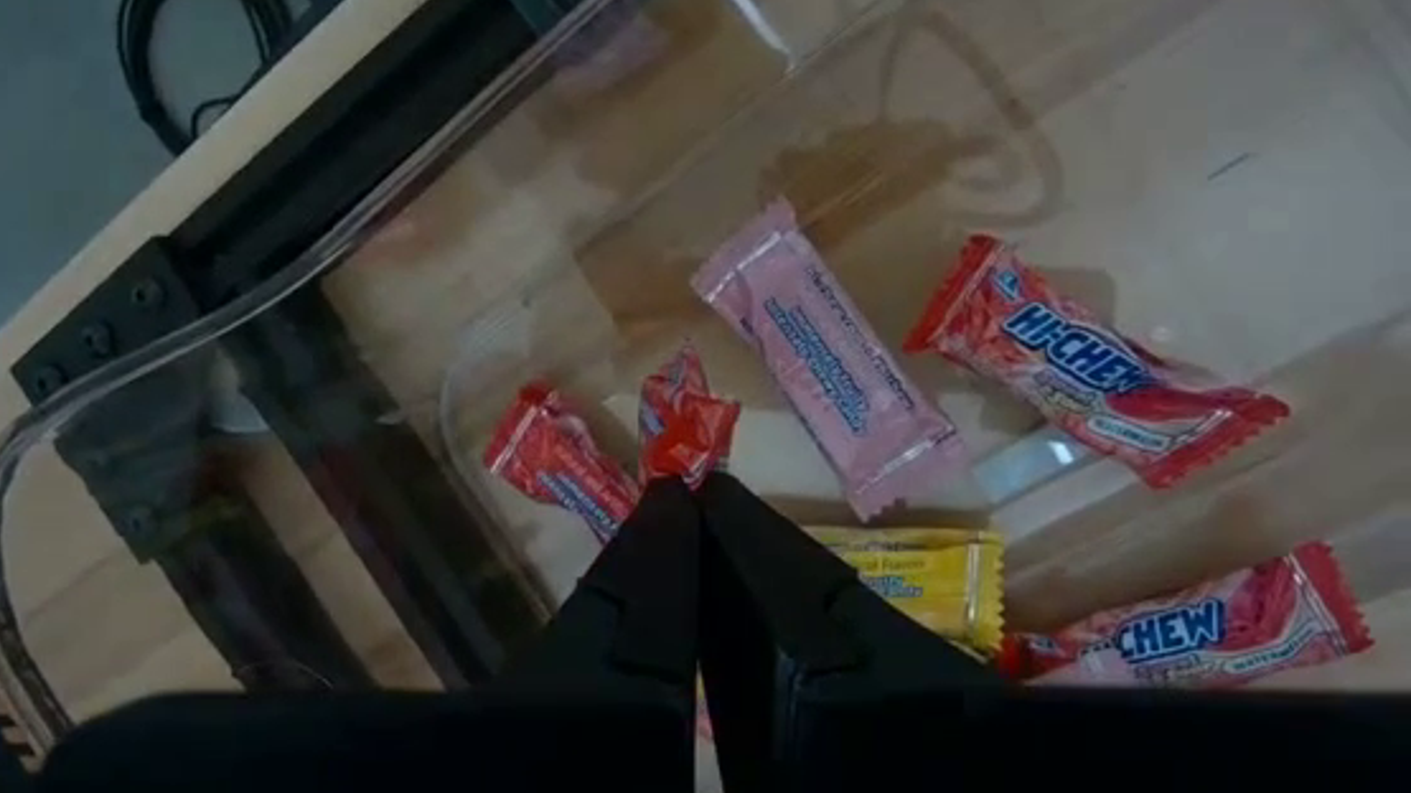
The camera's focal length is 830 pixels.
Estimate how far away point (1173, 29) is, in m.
0.148
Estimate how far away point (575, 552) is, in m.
0.200
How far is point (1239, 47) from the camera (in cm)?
14.6
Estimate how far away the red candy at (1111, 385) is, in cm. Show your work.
Physical size ≈ 6.0 cm
Endpoints: (942, 288), (1226, 452)
Size in pixels = sqrt((1226 - 942)^2 + (452 - 288)^2) = 328 px
Depth = focal length * physical size / size in pixels = 830 * 6.0 / 328 = 15.2 cm
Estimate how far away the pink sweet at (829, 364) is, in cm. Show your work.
Physical size ≈ 6.6 cm
Endpoints: (735, 233), (919, 489)
Size in pixels = sqrt((919 - 735)^2 + (489 - 233)^2) = 315 px
Depth = focal length * physical size / size in pixels = 830 * 6.6 / 315 = 17.4 cm
